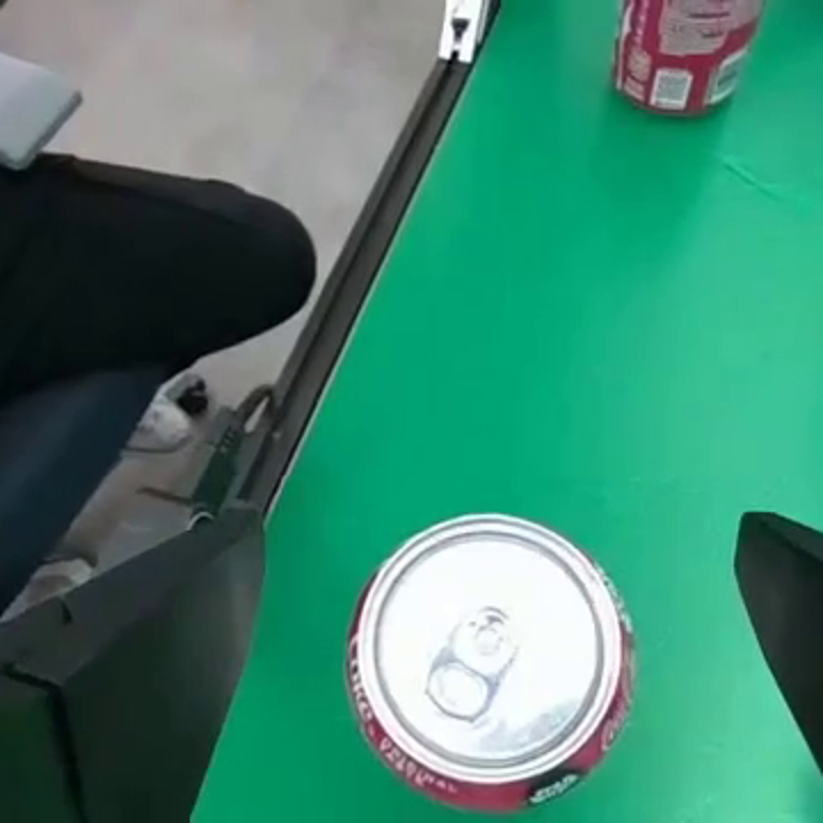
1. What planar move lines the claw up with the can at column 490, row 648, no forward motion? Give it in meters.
left by 0.000, down by 0.038
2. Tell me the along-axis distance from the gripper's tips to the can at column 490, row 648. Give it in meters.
0.025
